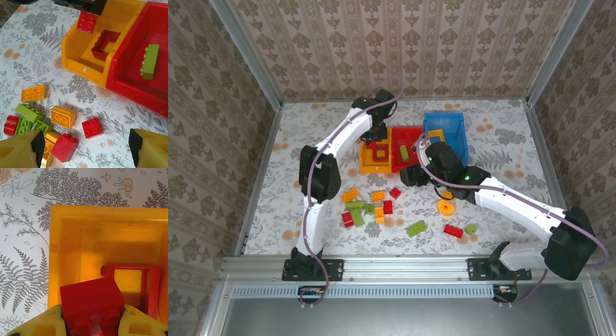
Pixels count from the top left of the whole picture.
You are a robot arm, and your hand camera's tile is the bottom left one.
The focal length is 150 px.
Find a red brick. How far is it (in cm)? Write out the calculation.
Location: (89, 295)
Edges: (64, 319), (121, 313)
Apparent span = √((121 − 64)² + (319 − 313)²) = 57 px
Real span ≈ 3.1 cm
Distance = focal length × real span / apparent span = 150 × 3.1 / 57 = 8.2 cm
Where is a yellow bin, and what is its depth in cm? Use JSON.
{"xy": [55, 264], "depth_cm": 12.5}
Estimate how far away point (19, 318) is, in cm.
22.6
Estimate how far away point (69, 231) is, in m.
0.139
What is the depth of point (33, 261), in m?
0.212
